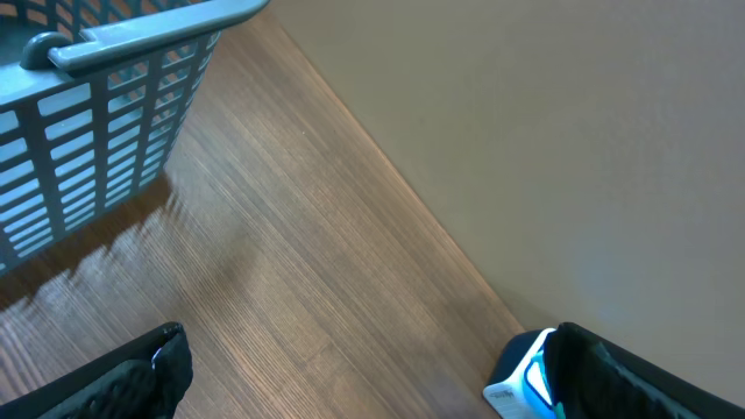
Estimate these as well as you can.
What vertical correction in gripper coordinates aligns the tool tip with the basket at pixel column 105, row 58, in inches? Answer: 2.3 in up
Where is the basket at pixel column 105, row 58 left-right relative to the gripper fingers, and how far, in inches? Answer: 4.8 in left
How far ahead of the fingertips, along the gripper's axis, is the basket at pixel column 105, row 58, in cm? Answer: 11.2 cm
